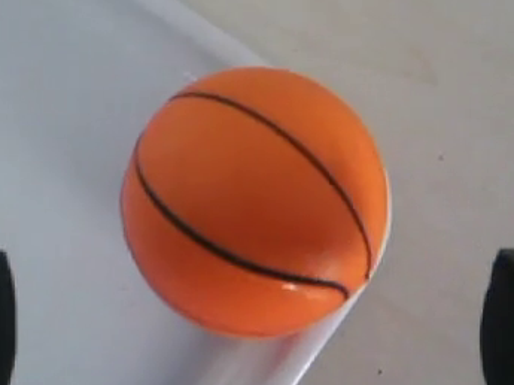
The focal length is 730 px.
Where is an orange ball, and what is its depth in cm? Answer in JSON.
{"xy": [255, 202], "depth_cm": 14.3}
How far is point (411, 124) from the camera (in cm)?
20.9
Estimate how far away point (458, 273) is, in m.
0.190
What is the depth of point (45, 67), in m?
0.229
